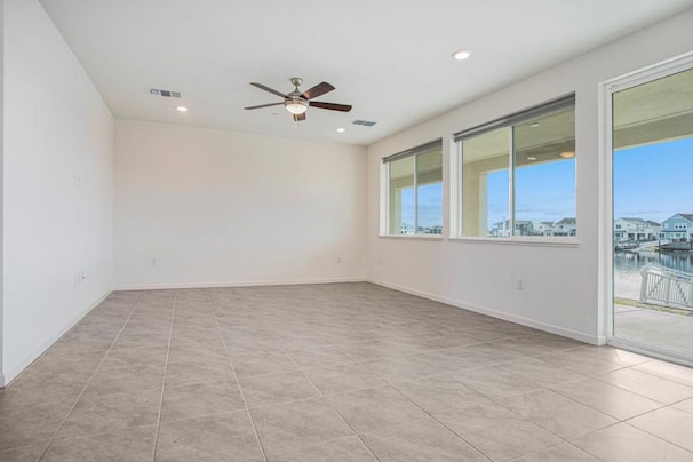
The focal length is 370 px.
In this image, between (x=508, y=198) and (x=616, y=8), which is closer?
(x=616, y=8)

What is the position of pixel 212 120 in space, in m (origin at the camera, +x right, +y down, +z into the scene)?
(-2.12, -1.74, 5.93)

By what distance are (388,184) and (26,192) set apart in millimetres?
5514

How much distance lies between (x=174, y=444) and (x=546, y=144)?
14.0 ft

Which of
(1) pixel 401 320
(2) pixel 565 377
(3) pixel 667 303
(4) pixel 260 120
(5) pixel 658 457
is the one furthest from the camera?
(4) pixel 260 120

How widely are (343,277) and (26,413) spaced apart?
571cm

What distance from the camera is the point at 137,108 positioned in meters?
5.38

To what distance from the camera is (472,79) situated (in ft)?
13.7

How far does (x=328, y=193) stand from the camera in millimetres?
7355

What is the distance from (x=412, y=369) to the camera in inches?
107

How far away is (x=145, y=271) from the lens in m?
6.08

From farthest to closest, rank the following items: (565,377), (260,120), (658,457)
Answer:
(260,120)
(565,377)
(658,457)

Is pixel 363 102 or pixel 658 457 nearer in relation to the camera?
pixel 658 457

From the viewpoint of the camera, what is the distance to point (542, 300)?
387cm

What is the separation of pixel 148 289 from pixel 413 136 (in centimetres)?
495

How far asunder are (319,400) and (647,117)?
3567 millimetres

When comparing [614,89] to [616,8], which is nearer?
[616,8]

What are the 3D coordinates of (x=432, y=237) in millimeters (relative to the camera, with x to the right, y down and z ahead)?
(1287, 94, 5573)

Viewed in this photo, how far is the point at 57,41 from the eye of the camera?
3315 millimetres

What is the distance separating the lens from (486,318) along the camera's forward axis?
4393mm

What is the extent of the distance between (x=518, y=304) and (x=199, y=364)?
3304 millimetres

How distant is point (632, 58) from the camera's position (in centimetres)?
314

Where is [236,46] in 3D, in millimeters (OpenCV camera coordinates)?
(-1027, -1721, 3501)
